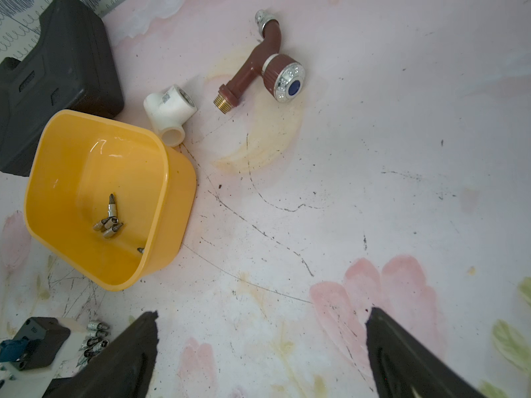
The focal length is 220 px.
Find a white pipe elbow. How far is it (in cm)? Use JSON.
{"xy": [169, 110], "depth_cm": 26.9}
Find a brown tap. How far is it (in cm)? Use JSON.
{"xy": [264, 72], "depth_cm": 22.9}
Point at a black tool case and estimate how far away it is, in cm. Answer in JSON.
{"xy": [54, 86], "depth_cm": 31.3}
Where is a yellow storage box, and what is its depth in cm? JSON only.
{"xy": [178, 207], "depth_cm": 24.7}
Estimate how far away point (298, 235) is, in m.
0.23
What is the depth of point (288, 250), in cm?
23.3
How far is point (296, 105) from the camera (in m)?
0.25
